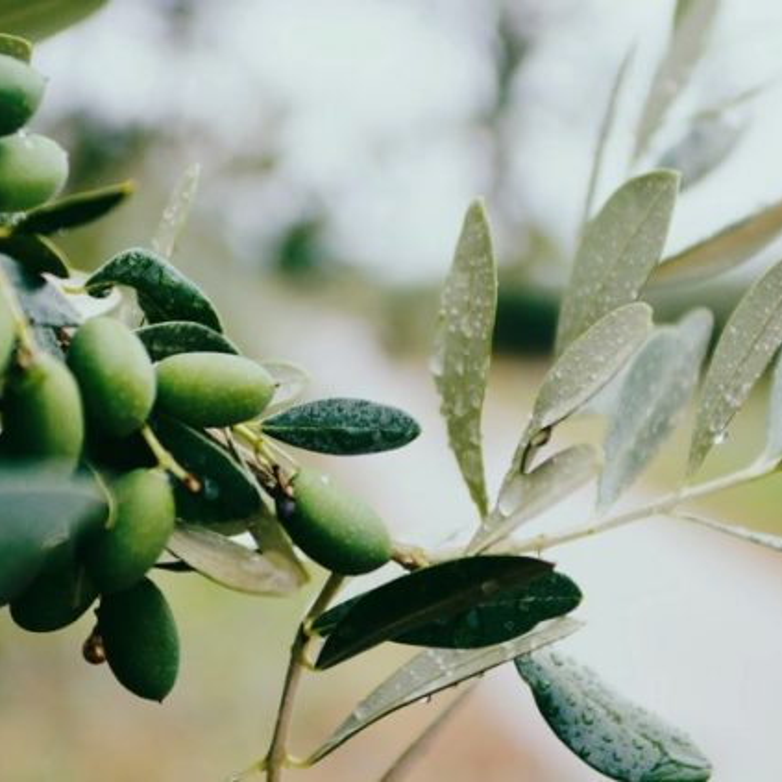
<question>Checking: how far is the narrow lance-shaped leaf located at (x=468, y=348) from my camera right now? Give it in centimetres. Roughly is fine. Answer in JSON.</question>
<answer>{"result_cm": 30}</answer>
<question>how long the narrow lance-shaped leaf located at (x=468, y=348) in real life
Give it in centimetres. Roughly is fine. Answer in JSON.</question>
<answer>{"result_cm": 6}</answer>
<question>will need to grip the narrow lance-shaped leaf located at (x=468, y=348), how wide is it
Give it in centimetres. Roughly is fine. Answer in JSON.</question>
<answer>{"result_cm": 1}</answer>
